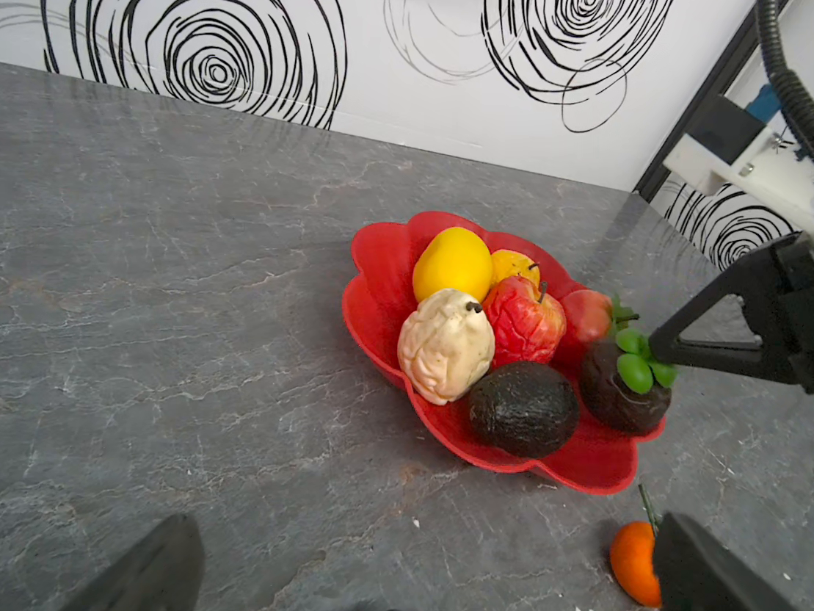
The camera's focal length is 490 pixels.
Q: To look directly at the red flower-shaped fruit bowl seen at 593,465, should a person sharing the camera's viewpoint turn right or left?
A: right
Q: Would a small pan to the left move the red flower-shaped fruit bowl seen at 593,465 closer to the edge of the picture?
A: yes
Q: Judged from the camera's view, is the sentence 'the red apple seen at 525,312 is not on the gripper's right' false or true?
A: false
